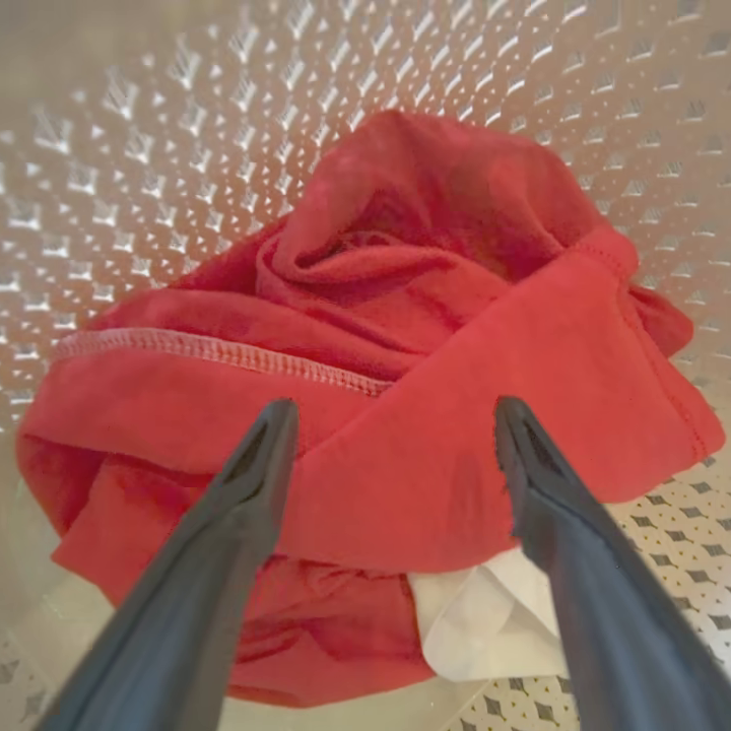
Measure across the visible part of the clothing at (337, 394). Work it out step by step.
Physical size ~ 12.2 cm
Endpoints: (225, 253), (472, 565)
Apparent size = sqrt((472 - 225)**2 + (565 - 253)**2) = 398 px
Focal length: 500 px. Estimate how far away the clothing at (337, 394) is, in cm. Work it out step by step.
Distance = focal length * physical size / apparent size = 500 * 12.2 / 398 = 15.3 cm
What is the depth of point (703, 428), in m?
0.16
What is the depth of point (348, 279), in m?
0.15
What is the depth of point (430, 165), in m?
0.15
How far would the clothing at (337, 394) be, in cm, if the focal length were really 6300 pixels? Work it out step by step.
Distance = focal length * physical size / apparent size = 6300 * 12.2 / 398 = 193.1 cm
